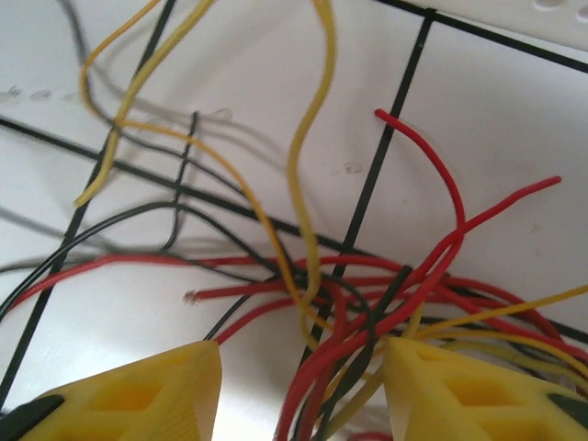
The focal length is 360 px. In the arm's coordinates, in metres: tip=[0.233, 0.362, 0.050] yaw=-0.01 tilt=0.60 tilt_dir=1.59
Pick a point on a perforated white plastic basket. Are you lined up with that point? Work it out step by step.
Perforated white plastic basket: at (554, 20)
Where the gripper would land if it went straight down: (303, 333)
Gap right in the image ≈ 0.102 m
Gap up in the image ≈ 0.119 m
Image right, in the arm's axes = (cos(yaw), sin(yaw)) = (cos(-0.01), sin(-0.01)) = (1.000, -0.010)
Image up, in the arm's axes = (-sin(yaw), cos(yaw)) = (0.010, 1.000)
Move = gap right * image right + gap up * image up = 0.102 * (1.000, -0.010) + 0.119 * (0.010, 1.000) = (0.103, 0.118) m
Target = tip + move = (0.233, 0.362) + (0.103, 0.118) = (0.336, 0.480) m
Distance to move = sqrt(0.103^2 + 0.118^2) = 0.157 m
Lined up (within 0.02 m)? 0.157 >= 0.02, so no
